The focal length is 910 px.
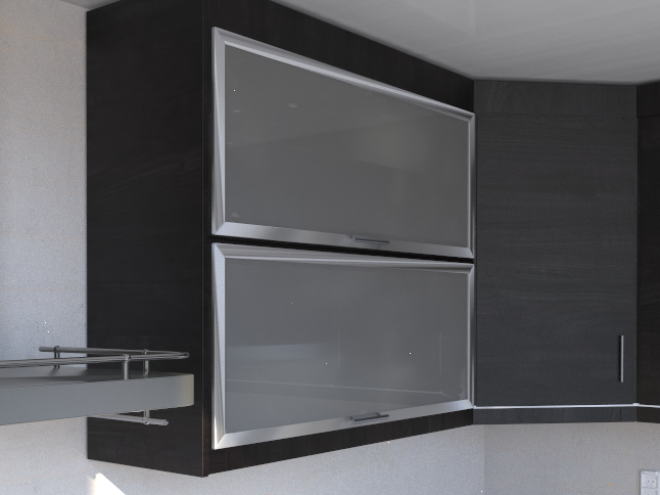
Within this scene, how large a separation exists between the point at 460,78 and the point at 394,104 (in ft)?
1.03

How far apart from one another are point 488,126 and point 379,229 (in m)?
0.53

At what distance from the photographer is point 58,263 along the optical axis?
72.4 inches

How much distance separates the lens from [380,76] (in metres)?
2.09

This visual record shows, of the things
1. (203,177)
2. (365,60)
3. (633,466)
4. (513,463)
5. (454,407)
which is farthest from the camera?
(513,463)

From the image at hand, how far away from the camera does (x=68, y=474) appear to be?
183 centimetres

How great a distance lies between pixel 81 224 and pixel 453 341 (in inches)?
37.1

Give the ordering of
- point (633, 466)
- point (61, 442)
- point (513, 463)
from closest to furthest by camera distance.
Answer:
point (61, 442) < point (633, 466) < point (513, 463)

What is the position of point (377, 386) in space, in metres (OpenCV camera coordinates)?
(0.11, 0.31, 2.02)

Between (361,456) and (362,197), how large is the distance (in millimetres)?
873

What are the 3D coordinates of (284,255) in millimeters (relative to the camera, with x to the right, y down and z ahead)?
(-89, 16, 1808)

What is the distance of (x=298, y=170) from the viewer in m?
1.86

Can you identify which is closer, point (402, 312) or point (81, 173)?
point (81, 173)

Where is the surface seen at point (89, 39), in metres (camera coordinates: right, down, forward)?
(-0.49, -0.42, 1.90)

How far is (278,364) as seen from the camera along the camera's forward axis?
5.85 feet

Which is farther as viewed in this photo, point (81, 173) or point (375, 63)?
point (375, 63)

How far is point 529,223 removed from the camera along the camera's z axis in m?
2.38

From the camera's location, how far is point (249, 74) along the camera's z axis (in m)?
1.76

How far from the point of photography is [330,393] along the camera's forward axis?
1.90 m

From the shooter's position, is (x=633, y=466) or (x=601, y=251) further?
(x=633, y=466)

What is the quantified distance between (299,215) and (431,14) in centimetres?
51

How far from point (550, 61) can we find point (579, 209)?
1.32 ft

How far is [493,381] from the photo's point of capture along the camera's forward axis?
7.68 ft
